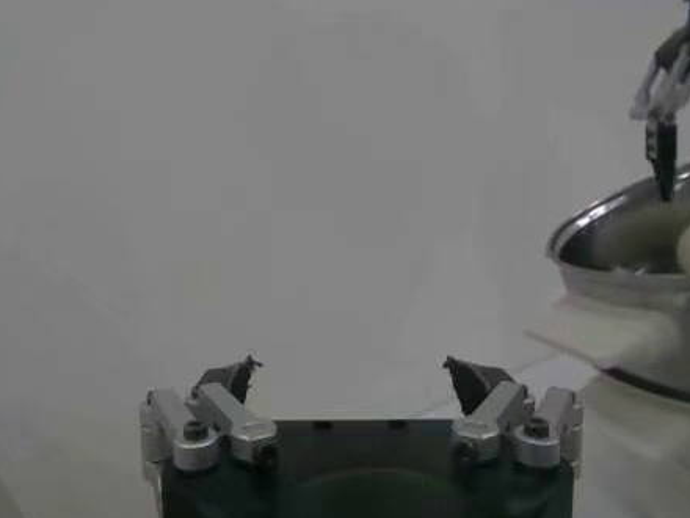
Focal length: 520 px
nearest pick (the spot at <474, 300>, the spot at <236, 101>):
the spot at <236, 101>
the spot at <427, 80> camera distance:
61 centimeters
the spot at <148, 19> distance from the spot at <148, 105>:
9 centimeters
the spot at <148, 19> or the spot at <516, 149> farther away:
the spot at <516, 149>
3D distance between the spot at <68, 10> and the spot at <516, 149>:
54 centimeters
the spot at <148, 105> observed depth:
57 centimeters
